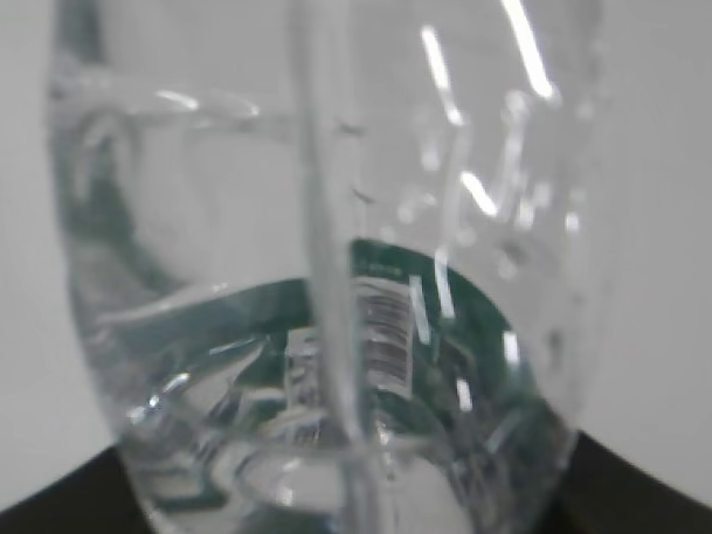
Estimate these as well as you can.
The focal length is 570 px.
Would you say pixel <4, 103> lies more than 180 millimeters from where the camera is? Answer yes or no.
Yes

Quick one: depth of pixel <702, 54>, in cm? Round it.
From the lens, pixel <702, 54> is about 28 centimeters away.

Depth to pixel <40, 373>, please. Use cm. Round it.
From where the picture was taken, pixel <40, 373> is about 36 centimeters away.

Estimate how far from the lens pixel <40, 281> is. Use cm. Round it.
Pixel <40, 281> appears at a camera distance of 36 centimeters.

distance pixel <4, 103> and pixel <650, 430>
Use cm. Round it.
The straight-line distance between pixel <4, 103> and pixel <650, 430> is 40 centimeters.

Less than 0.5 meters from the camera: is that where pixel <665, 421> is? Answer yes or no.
Yes

